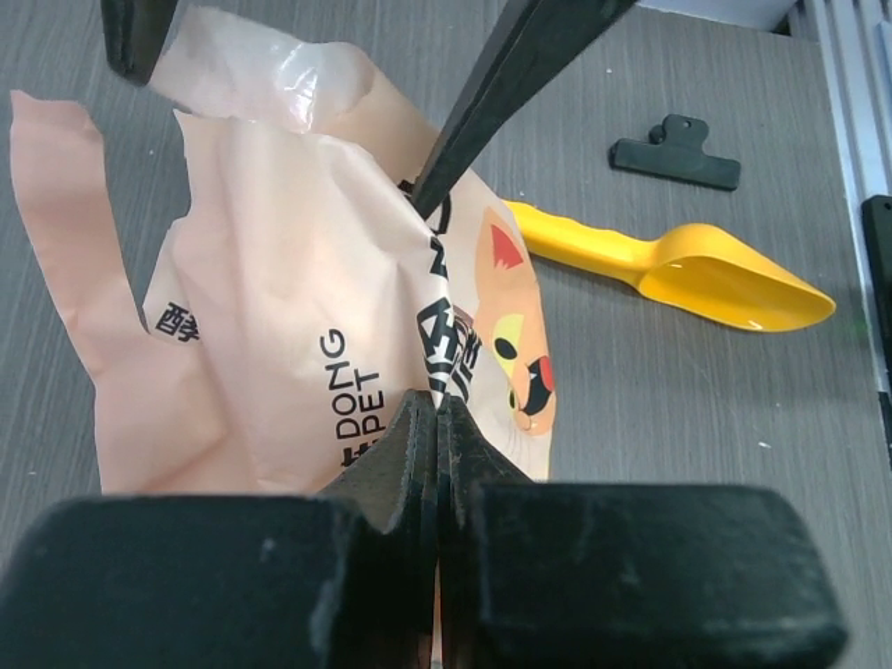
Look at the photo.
Would shifting the gripper slightly leftward, as seen by the camera, bring it nearer to the black clip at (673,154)?
A: yes B: no
B
If the robot turns its camera a little to the left, does the black clip move toward the middle of the view?
A: yes B: no
B
